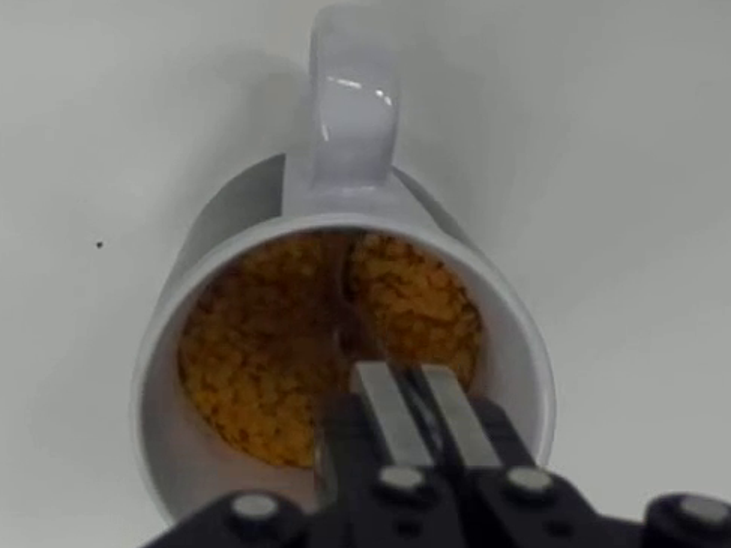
1. The spot at (x=54, y=325) — depth? Use inches.
12.1
2. What's farther from the viewpoint: the spot at (x=688, y=442) or the spot at (x=374, y=96)?
spot at (x=688, y=442)
3. Say how much deeper the spot at (x=476, y=191) sits than the spot at (x=285, y=266). Use inches.
2.4
